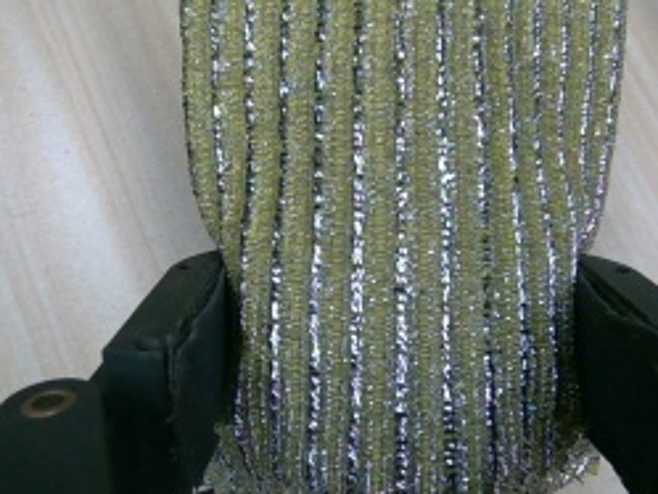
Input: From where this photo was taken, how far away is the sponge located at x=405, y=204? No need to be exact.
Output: 81 mm, roughly.
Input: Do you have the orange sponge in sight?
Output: No.
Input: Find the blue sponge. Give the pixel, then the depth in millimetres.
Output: No blue sponge in view, so I can't say.
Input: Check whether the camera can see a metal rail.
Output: No.
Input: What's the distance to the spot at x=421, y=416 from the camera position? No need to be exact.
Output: 80 mm from the camera.
